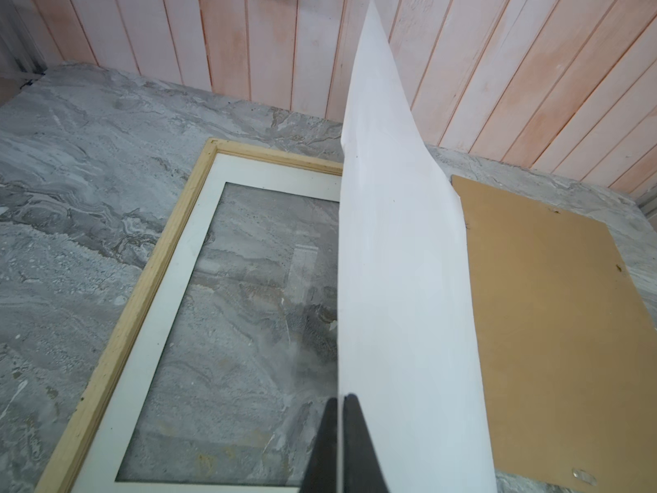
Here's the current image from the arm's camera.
Prompt: dist the surface at 228,296 to the surface at 613,72 (millimeters)?
Response: ~650 mm

Prompt: depth from camera for the surface at 476,278
(Unit: millimeters)
Response: ~370 mm

Prompt: Which one's nearer, the surface at 109,95 or the surface at 287,261?
Response: the surface at 287,261

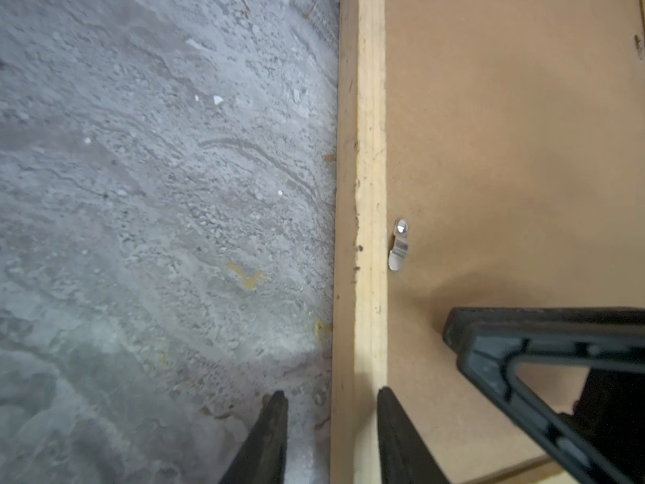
Prompt: dist the surface at 206,463 to the surface at 237,292 (millimeters)?
Response: ~56 mm

Prompt: depth from camera for the surface at 237,292
(Unit: millimeters)
Response: ~105 mm

Prompt: Which one's nearer, the surface at 30,283 or the surface at 184,59?
Response: the surface at 30,283

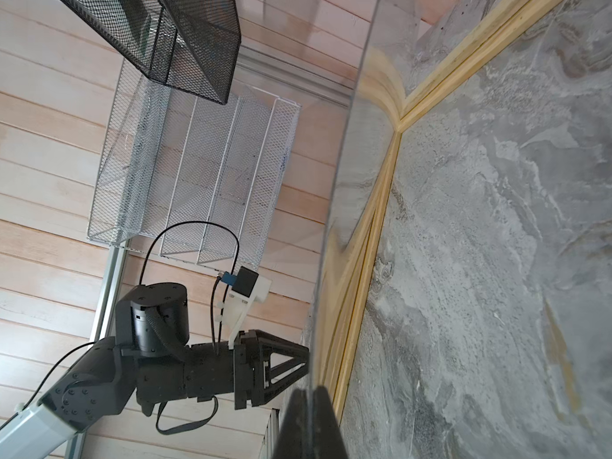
Prompt: dist the surface at 192,284 to the surface at 414,263 (millimeters)?
Response: ~566 mm

Prompt: depth from camera for the surface at 414,263
(Unit: millimeters)
Response: ~282 mm

Prompt: Which one's nearer, the surface at 192,284 or the surface at 172,324?
Response: the surface at 172,324

